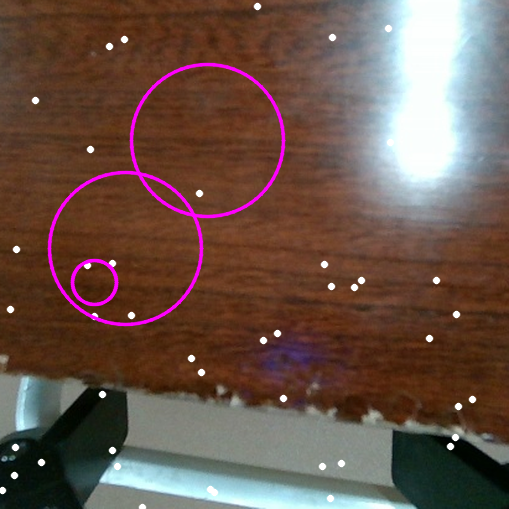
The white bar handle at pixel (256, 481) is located 28 mm from the end effector's fingertips.
